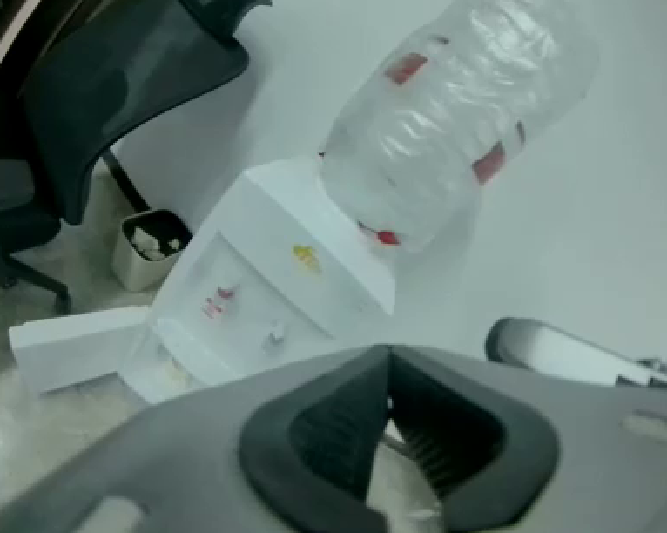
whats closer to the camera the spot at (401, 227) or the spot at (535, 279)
the spot at (401, 227)
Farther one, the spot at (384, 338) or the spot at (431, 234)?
the spot at (384, 338)
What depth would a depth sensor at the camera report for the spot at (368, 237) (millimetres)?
approximately 409 mm
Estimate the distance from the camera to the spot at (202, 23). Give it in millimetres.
approximately 446 mm
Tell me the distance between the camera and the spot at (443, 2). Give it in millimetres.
approximately 443 mm
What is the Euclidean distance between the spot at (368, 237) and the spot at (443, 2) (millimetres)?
approximately 698 mm
